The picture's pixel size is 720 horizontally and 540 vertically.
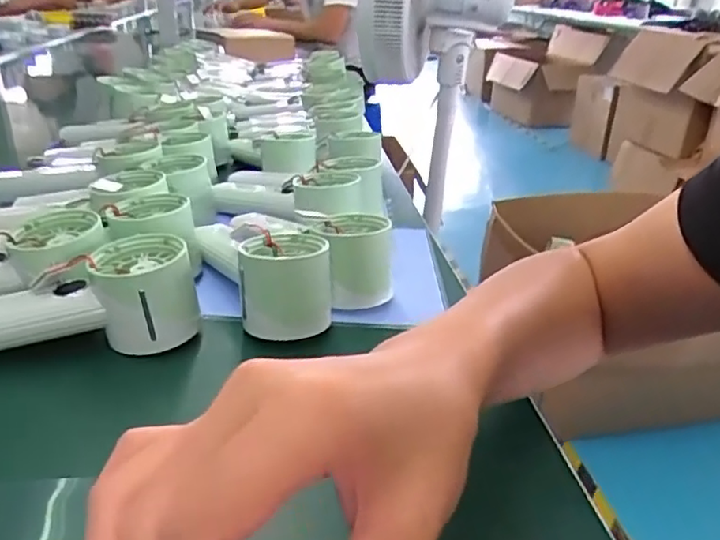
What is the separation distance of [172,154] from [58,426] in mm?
305

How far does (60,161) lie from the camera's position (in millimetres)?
709

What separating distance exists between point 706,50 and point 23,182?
2.531m

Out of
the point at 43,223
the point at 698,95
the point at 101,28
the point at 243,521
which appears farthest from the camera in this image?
the point at 101,28

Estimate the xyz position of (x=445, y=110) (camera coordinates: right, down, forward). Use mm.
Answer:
(164, -303, 1191)

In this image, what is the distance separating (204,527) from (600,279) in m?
0.294

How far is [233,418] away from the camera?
6.51 inches

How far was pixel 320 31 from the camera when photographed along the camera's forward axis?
272.9 cm

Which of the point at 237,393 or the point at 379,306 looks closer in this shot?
the point at 237,393

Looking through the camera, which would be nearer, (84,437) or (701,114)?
(84,437)

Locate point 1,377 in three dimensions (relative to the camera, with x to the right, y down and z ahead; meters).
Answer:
(-0.225, 0.068, 0.397)

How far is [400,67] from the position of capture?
1.135 metres

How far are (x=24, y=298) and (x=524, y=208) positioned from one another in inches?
57.73

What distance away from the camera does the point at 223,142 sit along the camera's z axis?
0.810 meters

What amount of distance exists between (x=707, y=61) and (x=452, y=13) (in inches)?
67.33

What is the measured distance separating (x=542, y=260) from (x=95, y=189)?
1.187 ft

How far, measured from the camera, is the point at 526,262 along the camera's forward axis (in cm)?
37.9

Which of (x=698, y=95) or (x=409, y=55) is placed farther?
(x=698, y=95)

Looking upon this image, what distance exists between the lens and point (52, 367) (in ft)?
1.332

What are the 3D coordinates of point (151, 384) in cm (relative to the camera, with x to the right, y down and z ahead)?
(-14.0, 7.6, 42.1)

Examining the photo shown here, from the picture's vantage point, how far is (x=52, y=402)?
407 millimetres

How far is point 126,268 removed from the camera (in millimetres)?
420

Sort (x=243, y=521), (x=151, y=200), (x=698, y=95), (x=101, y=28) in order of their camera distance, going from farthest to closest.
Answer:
(x=101, y=28)
(x=698, y=95)
(x=151, y=200)
(x=243, y=521)
